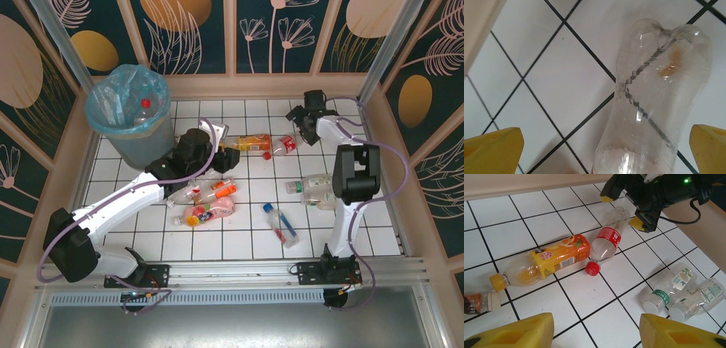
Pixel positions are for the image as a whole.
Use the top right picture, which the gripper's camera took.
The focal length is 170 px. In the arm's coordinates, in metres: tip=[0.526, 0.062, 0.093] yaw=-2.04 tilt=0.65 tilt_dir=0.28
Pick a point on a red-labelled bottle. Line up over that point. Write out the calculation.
Red-labelled bottle: at (653, 97)
Where the gripper would land: (641, 108)
Gap right in the picture ≈ 0.011 m
Gap up in the picture ≈ 0.011 m
Picture right, in the arm's axes = (cos(yaw), sin(yaw)) = (cos(-2.04), sin(-2.04)) = (-0.452, -0.892)
Picture up, in the arm's axes = (-sin(yaw), cos(yaw)) = (0.892, -0.452)
Move = gap right × picture right + gap up × picture up = 0.011 × (-0.452, -0.892) + 0.011 × (0.892, -0.452) = (0.005, -0.015) m
New position = tip + move = (0.526, 0.062) + (0.005, -0.015) = (0.531, 0.047) m
Distance to move = √(0.005² + (-0.015)²) = 0.016 m
Lined up to begin with (within 0.02 m)? 0.016 < 0.02, so yes
